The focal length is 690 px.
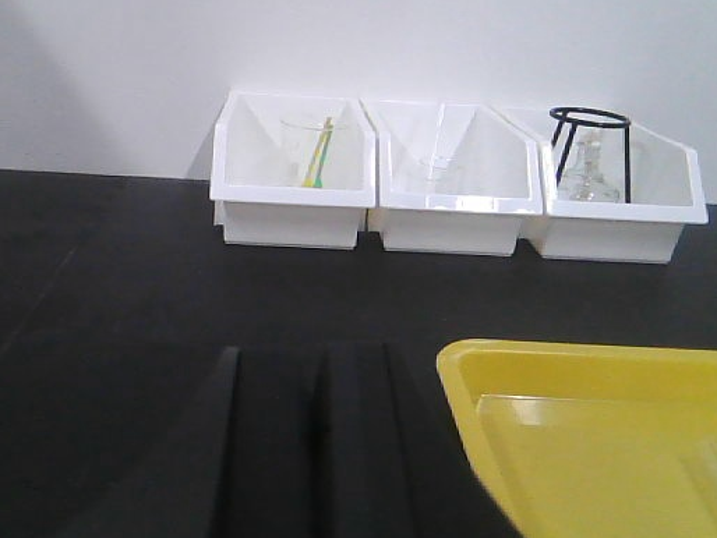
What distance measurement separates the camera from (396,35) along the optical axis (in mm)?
812

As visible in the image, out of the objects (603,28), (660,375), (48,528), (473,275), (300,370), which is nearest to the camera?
(300,370)

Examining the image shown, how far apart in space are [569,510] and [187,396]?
23.4 cm

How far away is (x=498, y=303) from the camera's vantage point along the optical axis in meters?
0.613

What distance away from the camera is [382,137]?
0.665 meters

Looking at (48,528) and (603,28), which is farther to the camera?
(603,28)

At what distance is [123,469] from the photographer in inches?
14.97

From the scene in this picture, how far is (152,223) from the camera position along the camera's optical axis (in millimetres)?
705

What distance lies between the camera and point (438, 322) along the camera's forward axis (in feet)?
1.870

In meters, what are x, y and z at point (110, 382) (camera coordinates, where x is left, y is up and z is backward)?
(0.162, -0.075, -0.449)

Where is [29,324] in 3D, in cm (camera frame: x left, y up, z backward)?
(24.5, -4.1, -50.5)

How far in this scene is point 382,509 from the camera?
7.6cm

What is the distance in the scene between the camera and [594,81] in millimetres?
863

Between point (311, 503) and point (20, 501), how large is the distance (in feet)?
1.085

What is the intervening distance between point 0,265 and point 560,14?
2.198ft

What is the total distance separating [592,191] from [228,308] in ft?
1.448

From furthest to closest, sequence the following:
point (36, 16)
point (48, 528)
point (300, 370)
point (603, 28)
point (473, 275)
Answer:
point (603, 28) → point (36, 16) → point (473, 275) → point (48, 528) → point (300, 370)

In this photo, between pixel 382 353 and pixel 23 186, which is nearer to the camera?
pixel 382 353

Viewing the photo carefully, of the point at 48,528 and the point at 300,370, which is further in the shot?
the point at 48,528

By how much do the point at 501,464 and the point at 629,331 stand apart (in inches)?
9.01

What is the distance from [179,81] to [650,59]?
57.2 centimetres

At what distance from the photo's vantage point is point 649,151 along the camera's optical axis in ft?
2.508

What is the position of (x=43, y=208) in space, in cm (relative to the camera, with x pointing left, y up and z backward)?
(33.7, 6.5, -71.7)
